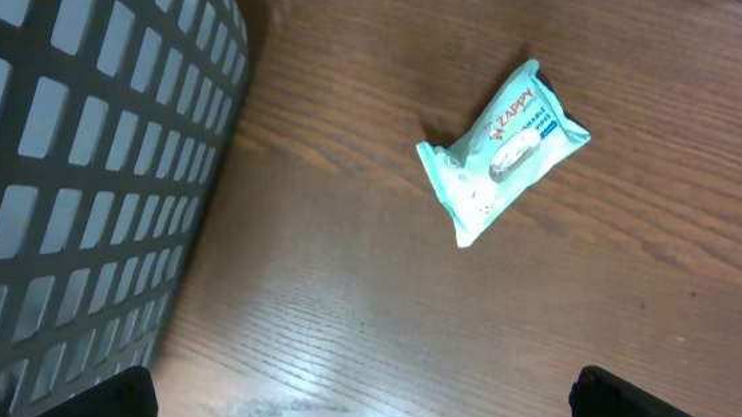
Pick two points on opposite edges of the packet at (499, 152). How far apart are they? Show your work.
True size ≈ 10.3 cm
Endpoints: (439, 198), (560, 106)
Size in the image = √((560 - 439)² + (198 - 106)²) = 152 px
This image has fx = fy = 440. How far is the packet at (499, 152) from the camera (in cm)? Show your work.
Depth = focal length · true size / size in the image = 440 · 10.3 / 152 = 29.8 cm
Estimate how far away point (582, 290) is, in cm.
33.5
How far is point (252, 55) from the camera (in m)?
0.348
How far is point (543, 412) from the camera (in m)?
0.341
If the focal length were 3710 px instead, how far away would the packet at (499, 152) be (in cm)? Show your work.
Depth = focal length · true size / size in the image = 3710 · 10.3 / 152 = 251.4 cm
